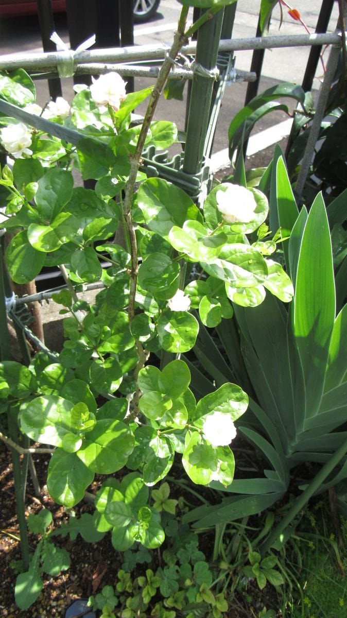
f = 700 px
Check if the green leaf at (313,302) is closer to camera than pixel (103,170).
Nope.

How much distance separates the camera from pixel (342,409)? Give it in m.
It's 0.899 m away.

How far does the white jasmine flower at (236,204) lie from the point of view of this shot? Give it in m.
It's about 0.634 m away.

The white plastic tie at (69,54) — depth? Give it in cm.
Estimated at 75.7 cm.

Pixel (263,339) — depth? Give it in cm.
About 96.3 cm from the camera.

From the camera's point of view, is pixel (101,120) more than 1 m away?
Nope.

